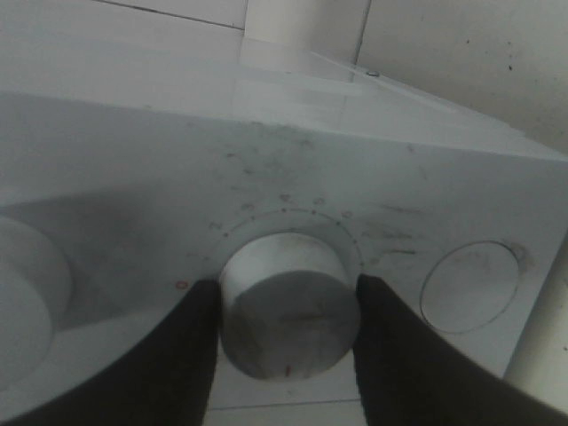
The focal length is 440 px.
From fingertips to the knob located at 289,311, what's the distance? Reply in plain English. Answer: The gap from the gripper tips to the knob located at 289,311 is around 0.011 metres.
